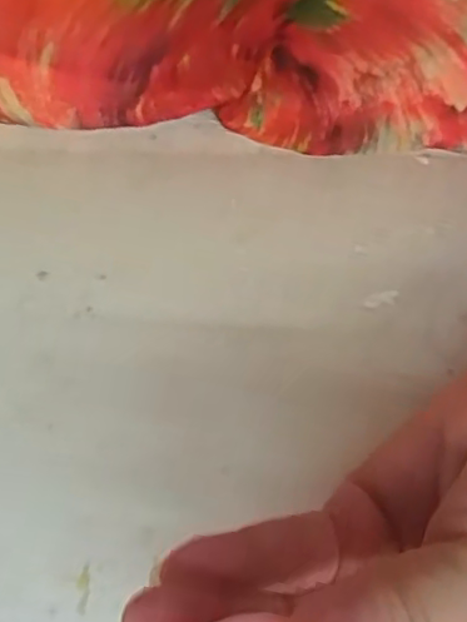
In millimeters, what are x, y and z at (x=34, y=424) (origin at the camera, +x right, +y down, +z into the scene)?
(-61, 36, 221)

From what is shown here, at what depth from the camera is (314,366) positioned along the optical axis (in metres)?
0.221

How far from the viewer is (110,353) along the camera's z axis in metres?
0.228

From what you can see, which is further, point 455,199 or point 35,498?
point 455,199

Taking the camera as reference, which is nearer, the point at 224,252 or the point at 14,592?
the point at 14,592

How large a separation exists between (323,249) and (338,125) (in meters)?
0.039

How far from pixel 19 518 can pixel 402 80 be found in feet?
0.545

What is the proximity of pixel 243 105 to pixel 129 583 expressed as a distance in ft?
0.478

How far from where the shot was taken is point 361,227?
0.770ft

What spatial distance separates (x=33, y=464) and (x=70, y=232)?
3.02 inches

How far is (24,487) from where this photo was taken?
0.216m

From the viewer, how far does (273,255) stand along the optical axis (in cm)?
23.3

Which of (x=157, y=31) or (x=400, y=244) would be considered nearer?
(x=157, y=31)

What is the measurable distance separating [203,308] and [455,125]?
0.302 feet

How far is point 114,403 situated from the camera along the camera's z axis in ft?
0.731

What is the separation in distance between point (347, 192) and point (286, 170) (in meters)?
0.022

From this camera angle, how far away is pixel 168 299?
0.231 m

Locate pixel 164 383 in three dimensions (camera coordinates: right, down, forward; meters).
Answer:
(-0.021, 0.023, 0.223)

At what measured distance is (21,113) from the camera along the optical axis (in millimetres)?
229

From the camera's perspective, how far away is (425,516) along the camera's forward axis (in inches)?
6.43

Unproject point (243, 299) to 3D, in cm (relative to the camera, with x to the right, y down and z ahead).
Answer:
(0.3, -0.3, 22.9)
